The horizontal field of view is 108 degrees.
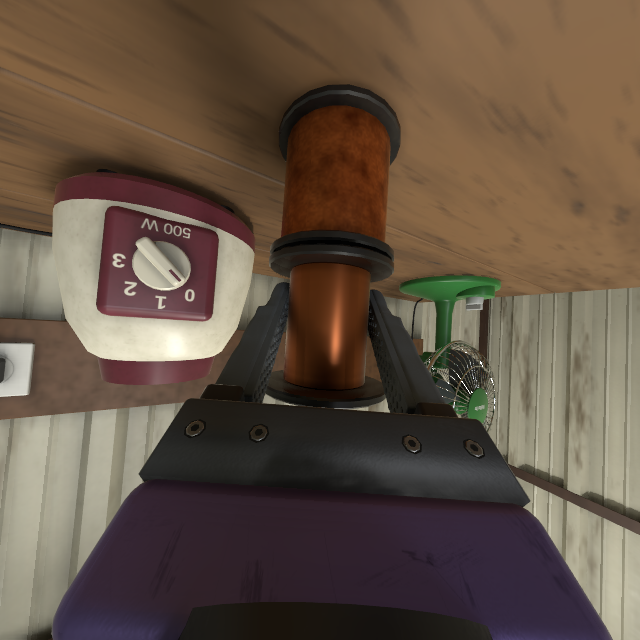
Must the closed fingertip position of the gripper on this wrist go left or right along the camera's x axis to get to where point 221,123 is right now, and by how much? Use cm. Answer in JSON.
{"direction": "left", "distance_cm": 6.8}

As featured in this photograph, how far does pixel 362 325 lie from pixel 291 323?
42 mm

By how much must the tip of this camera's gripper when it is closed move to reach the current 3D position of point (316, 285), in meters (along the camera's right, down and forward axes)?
(-0.008, -0.002, -0.041)

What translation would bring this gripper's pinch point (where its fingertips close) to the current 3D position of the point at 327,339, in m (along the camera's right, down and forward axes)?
(-0.002, 0.028, -0.044)

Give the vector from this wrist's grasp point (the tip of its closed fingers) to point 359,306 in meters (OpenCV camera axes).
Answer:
(0.017, 0.009, -0.036)

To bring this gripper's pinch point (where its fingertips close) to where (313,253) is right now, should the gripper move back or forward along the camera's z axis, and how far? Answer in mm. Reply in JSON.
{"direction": "back", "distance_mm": 54}

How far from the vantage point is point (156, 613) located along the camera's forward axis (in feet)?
0.103

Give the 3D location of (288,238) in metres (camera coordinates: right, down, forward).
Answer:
(-0.017, -0.043, 0.121)

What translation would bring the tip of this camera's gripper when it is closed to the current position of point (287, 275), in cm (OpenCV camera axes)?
(-3.0, -1.5, 0.0)

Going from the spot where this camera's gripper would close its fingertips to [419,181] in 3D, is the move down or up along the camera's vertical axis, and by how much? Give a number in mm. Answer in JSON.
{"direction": "up", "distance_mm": 95}

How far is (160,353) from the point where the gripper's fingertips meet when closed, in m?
0.165

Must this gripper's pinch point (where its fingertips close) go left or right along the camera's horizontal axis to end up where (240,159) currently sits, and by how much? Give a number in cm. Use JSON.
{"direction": "left", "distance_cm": 6.6}

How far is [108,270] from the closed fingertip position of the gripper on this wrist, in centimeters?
16.3

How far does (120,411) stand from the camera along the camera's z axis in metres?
0.450

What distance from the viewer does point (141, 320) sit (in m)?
0.192

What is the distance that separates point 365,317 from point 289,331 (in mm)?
46

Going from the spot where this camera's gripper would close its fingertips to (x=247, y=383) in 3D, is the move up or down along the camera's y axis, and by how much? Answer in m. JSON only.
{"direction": "down", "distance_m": 0.040}

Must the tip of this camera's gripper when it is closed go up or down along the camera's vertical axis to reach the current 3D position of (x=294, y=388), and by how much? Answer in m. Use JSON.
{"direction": "down", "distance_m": 0.054}

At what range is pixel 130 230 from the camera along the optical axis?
0.575 feet

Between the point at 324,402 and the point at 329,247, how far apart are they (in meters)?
0.074
